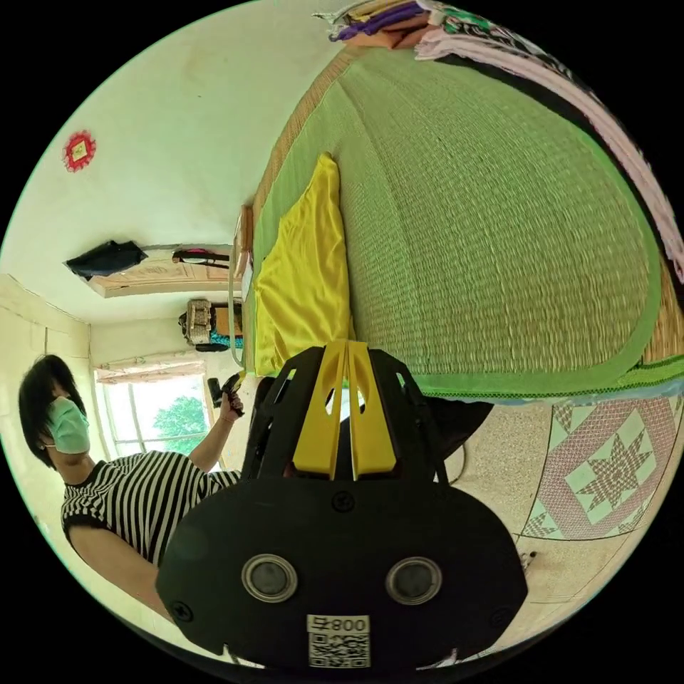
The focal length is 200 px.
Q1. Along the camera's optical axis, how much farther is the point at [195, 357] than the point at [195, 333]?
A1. I'd say 0.58 m.

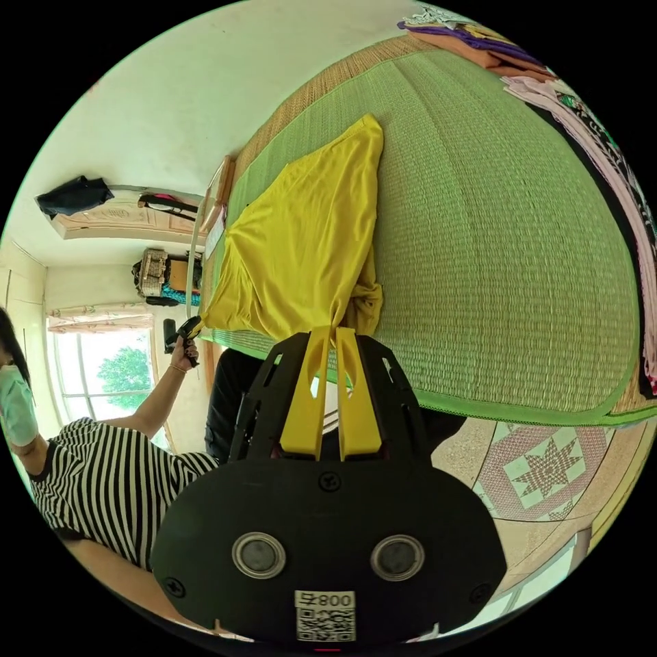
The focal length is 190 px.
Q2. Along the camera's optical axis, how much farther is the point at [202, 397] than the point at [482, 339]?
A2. I'd say 3.15 m.

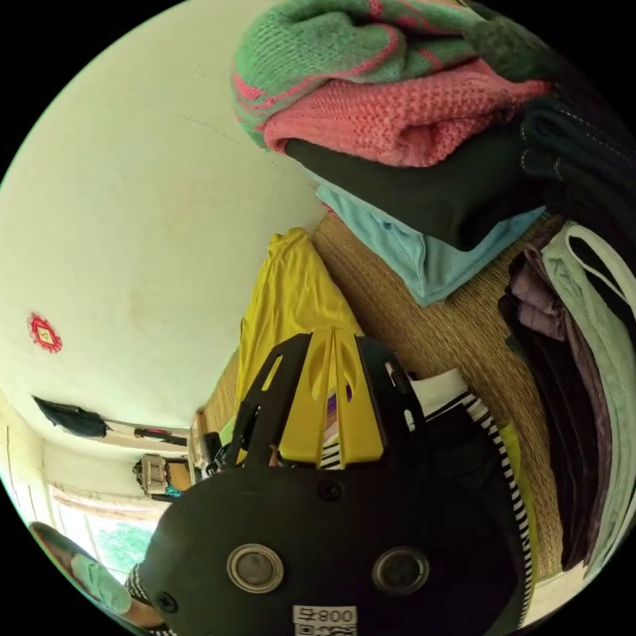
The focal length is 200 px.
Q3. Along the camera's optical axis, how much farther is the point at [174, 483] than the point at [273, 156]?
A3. I'd say 1.60 m.

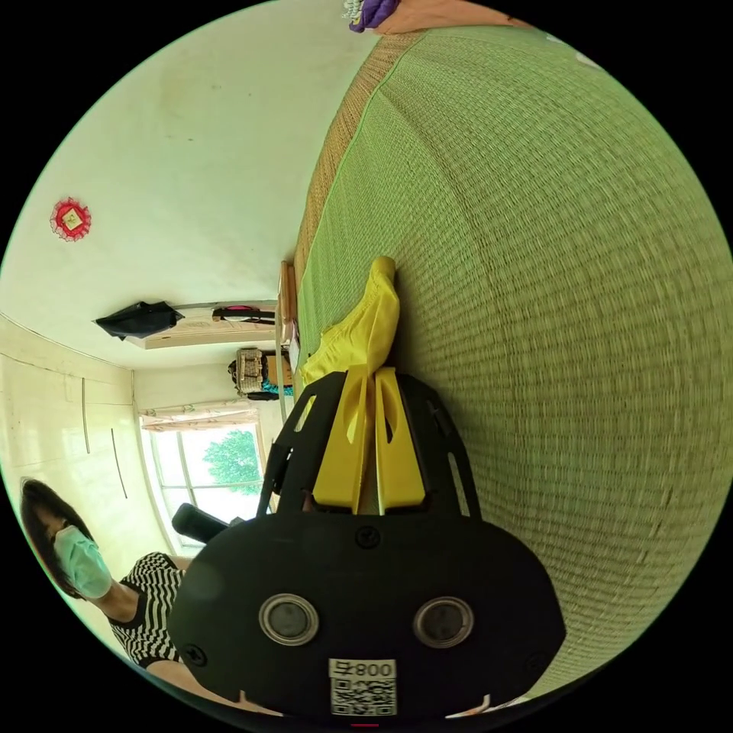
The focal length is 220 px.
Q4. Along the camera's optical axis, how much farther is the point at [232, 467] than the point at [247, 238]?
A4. I'd say 2.59 m.

